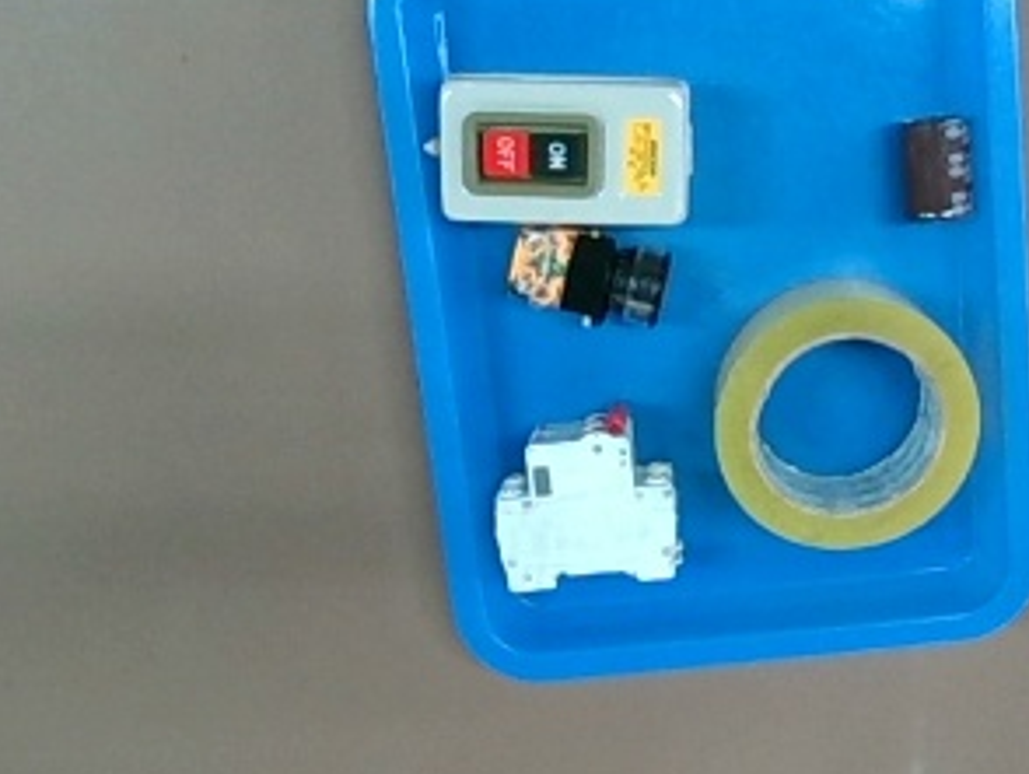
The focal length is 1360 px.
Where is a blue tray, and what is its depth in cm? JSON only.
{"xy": [834, 12], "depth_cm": 58.4}
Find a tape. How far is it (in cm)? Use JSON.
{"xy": [834, 513], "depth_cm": 58.9}
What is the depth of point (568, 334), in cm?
61.4
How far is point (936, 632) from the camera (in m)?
0.624
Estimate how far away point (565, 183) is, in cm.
54.5
